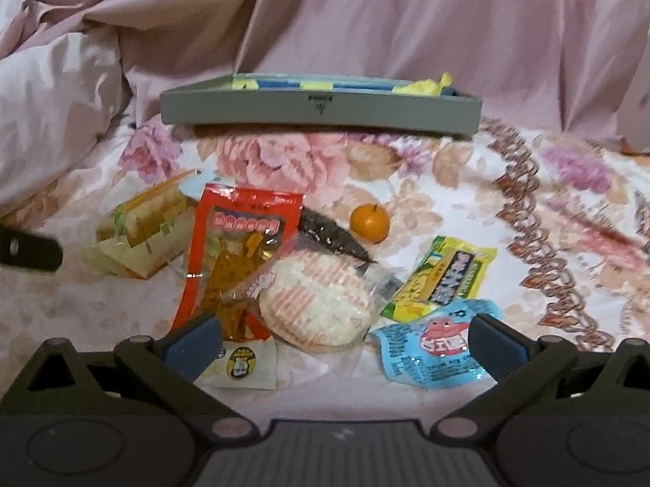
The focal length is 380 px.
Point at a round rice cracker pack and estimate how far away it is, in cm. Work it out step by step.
Pixel: (316, 296)
Endpoints: (277, 261), (357, 342)
Size in the image = √((357 - 277)² + (342 - 261)²) = 114 px
Actual size ≈ 7.2 cm
Depth = focal length · actual size / size in the image = 380 · 7.2 / 114 = 24.0 cm
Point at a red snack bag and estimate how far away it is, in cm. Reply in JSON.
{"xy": [236, 258], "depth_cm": 26.3}
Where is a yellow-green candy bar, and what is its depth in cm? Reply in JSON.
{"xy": [444, 279], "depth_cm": 27.9}
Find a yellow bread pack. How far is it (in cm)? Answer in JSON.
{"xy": [146, 234], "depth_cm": 26.1}
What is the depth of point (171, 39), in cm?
49.0
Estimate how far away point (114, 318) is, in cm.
23.0
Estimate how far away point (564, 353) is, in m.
0.077
